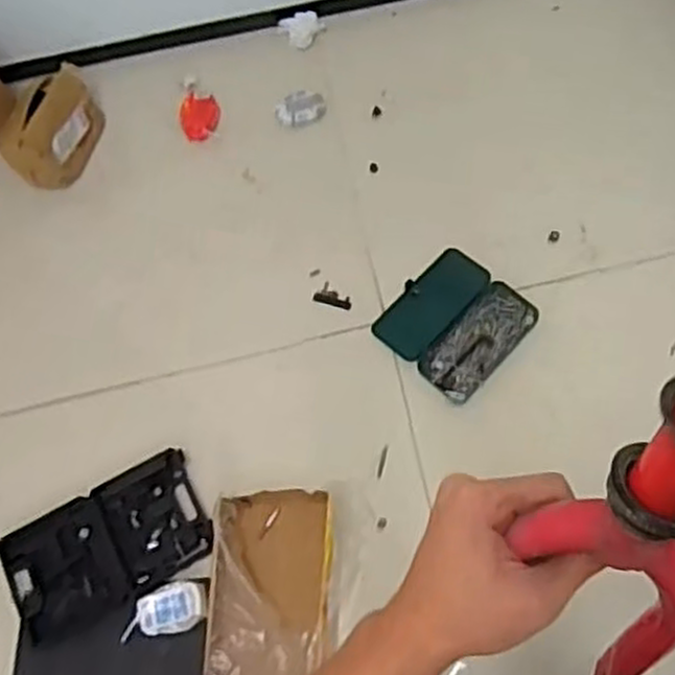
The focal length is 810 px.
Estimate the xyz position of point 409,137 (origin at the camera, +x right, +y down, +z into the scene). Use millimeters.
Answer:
(165, -449, 1802)

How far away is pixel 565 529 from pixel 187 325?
137.0 cm

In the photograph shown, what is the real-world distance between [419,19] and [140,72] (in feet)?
2.088

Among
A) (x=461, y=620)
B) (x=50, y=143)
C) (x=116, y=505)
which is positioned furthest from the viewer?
(x=50, y=143)

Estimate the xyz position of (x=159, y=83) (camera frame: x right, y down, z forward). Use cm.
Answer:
(-38.1, -56.2, 185.6)

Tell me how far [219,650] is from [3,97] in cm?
123.0

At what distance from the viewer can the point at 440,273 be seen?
5.305ft

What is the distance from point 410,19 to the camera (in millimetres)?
1859

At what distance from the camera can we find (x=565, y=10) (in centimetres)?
185.9

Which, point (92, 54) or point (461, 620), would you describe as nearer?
point (461, 620)

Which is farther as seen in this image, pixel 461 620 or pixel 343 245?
pixel 343 245

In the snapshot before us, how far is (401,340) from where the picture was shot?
158.3cm

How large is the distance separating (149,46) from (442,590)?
5.739ft

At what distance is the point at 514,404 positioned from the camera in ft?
4.929

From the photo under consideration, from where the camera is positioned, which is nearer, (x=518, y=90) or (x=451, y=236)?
(x=451, y=236)

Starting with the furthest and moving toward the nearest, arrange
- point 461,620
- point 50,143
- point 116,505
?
point 50,143 > point 116,505 > point 461,620

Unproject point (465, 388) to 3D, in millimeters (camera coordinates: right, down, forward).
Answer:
(248, 96, 1529)

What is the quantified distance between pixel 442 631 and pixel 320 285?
4.228 feet

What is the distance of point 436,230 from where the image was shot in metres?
1.667

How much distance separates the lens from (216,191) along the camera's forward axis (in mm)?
1803

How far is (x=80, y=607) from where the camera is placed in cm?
148.2

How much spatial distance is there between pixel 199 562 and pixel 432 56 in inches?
46.60

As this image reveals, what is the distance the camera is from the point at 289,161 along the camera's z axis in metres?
1.793
